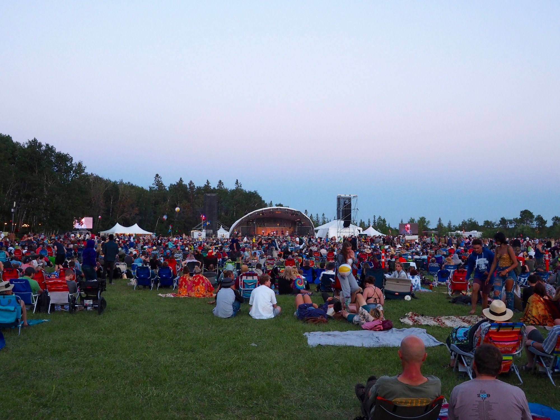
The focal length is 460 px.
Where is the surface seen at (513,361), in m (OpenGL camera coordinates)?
(2.46, -1.60, -4.86)

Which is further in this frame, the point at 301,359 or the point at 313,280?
the point at 313,280

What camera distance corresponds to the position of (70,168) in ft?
154

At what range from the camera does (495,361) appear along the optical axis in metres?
2.73

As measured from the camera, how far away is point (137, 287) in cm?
1246

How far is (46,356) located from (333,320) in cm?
439

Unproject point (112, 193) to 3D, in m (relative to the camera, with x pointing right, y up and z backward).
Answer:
(-23.45, 2.25, -64.50)

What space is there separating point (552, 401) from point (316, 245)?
23728 mm

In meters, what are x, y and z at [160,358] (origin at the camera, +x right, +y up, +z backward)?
(-1.38, -1.72, -5.35)

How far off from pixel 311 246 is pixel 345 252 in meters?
18.3

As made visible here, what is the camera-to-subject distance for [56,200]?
43.2 meters

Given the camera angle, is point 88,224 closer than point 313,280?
No

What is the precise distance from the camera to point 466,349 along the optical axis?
4711 mm

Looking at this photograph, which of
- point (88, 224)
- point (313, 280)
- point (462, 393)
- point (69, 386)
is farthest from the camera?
point (88, 224)

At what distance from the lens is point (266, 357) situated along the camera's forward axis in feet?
17.7

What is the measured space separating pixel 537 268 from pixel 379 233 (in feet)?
110

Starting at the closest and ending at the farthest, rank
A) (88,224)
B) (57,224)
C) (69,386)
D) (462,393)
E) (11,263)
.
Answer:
(462,393) → (69,386) → (11,263) → (57,224) → (88,224)

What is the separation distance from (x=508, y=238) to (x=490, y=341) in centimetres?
3730

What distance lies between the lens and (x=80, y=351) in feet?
18.6

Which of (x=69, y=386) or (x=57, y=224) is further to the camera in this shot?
(x=57, y=224)

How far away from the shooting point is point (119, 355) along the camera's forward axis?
5.45m

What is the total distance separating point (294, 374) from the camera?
4852mm

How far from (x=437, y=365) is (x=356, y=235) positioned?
103 ft
